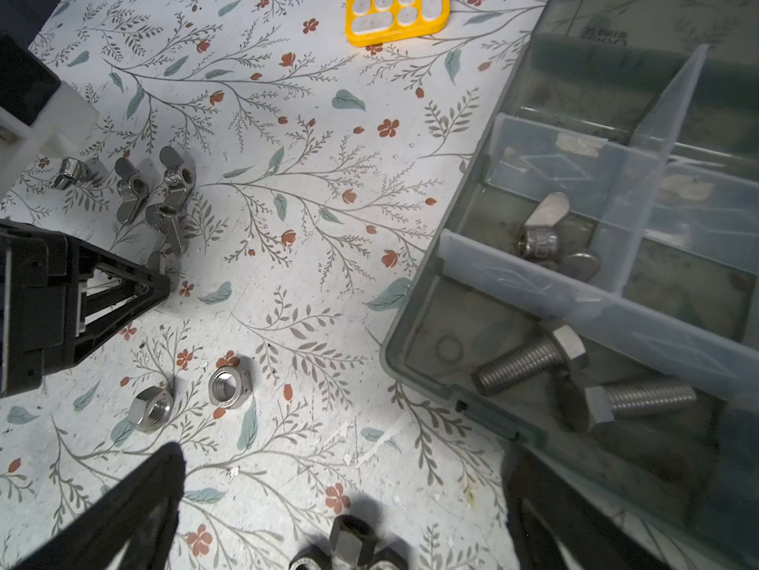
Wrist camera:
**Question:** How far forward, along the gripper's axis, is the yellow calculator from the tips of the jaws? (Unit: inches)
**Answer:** 10.5 inches.

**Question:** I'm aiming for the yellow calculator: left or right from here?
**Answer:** Right.

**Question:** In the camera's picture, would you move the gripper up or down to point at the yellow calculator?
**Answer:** Up.

